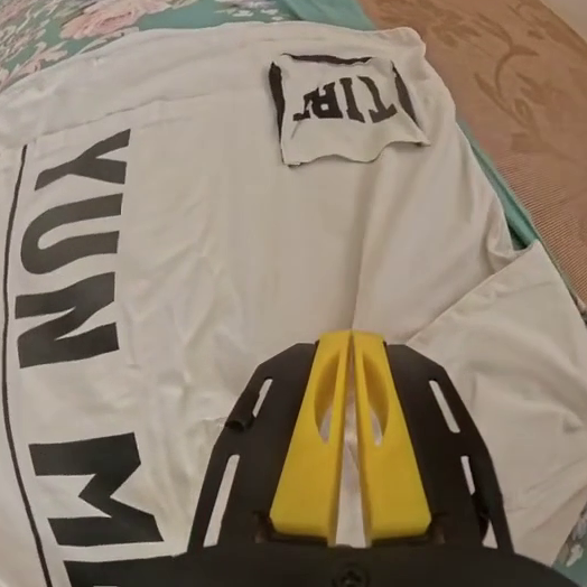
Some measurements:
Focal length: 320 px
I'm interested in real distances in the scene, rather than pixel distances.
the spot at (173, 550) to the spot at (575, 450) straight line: 14 in
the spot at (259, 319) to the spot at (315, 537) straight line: 7 in
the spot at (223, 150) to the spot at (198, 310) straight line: 6 in
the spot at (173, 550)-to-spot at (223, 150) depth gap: 4 in
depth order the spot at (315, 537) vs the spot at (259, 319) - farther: The spot at (259, 319)
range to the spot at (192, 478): 7 in
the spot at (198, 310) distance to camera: 9 in
